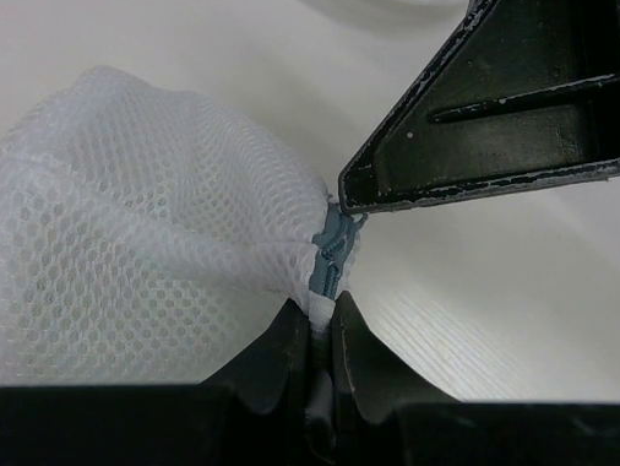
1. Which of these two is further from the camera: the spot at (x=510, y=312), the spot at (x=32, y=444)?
the spot at (x=510, y=312)
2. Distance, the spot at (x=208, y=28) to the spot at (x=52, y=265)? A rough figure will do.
28 cm
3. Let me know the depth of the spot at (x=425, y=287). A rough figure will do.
32 cm
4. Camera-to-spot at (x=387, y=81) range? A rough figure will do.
36 cm
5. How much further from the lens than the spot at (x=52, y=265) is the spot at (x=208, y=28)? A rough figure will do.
23 cm
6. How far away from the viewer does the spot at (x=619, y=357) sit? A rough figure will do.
32 cm
